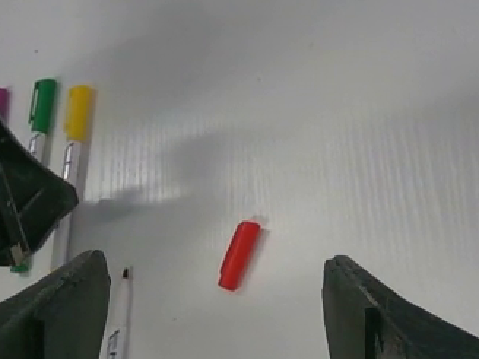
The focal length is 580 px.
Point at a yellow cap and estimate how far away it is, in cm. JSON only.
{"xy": [82, 95], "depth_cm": 40.4}
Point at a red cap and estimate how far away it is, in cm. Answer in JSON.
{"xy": [234, 266], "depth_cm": 33.3}
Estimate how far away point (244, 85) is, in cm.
36.5
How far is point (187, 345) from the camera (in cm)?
34.0
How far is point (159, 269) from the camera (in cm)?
35.7
